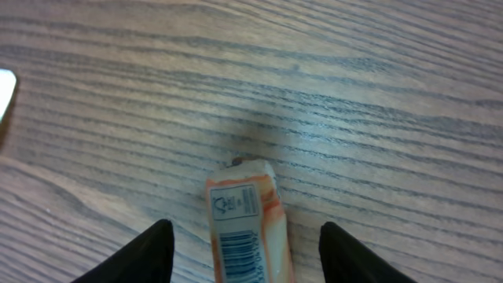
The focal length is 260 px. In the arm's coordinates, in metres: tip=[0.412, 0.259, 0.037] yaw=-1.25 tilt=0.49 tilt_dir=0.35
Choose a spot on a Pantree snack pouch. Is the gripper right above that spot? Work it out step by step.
Pantree snack pouch: pixel (247, 216)
Going straight down, the gripper lands at: (248, 234)
Error right in the picture ≈ 0.000 m
Error up in the picture ≈ 0.009 m
Picture right, in the arm's axes = (cos(yaw), sin(yaw)) = (cos(-1.25), sin(-1.25)) = (0.315, -0.949)
Picture up, in the arm's axes = (-sin(yaw), cos(yaw)) = (0.949, 0.315)
Move = error right * picture right + error up * picture up = 0.000 * (0.315, -0.949) + 0.009 * (0.949, 0.315) = (0.009, 0.003) m
New position = tip + move = (0.412, 0.259) + (0.009, 0.003) = (0.421, 0.262) m
Length of the move = sqrt(0.009^2 + 0.003^2) = 0.009 m
Lined up (within 0.02 m)? 0.009 < 0.02, so yes
